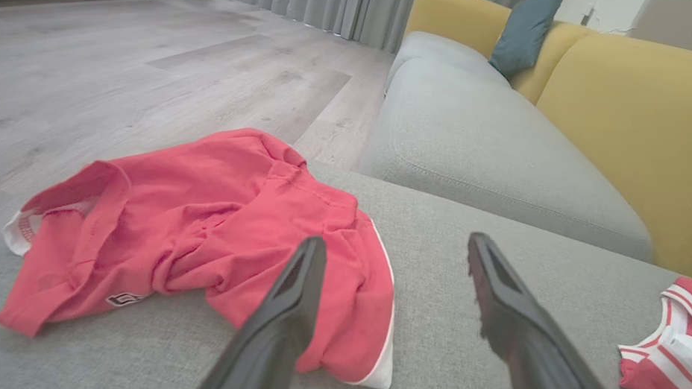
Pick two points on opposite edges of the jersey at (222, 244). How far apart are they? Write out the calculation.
Actual size ~ 25.0 cm
Endpoints: (17, 213), (390, 270)
Size in the image = sqrt((390 - 17)**2 + (270 - 213)**2) = 377 px
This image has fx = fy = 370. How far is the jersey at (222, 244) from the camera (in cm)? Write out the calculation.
Depth = focal length * actual size / size in the image = 370 * 25.0 / 377 = 24.5 cm
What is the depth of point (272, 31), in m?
2.669
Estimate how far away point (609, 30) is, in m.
1.760
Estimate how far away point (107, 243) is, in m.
0.224
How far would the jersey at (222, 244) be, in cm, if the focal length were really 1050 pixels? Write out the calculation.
Depth = focal length * actual size / size in the image = 1050 * 25.0 / 377 = 69.6 cm
